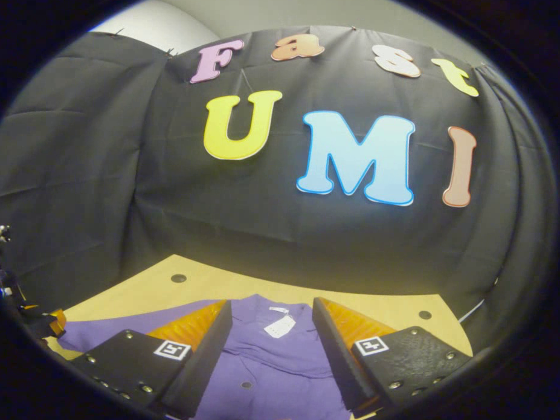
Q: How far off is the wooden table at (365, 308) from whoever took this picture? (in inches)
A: Roughly 18.4 in from the viewpoint.
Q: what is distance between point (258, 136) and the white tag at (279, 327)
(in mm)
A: That's roughly 620 mm.
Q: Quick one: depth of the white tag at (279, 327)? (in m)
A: Approximately 0.382 m.
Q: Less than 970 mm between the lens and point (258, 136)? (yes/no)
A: yes
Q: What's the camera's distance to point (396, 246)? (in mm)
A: Close to 513 mm.
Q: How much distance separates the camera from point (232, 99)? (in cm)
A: The camera is 60.0 cm from point (232, 99).
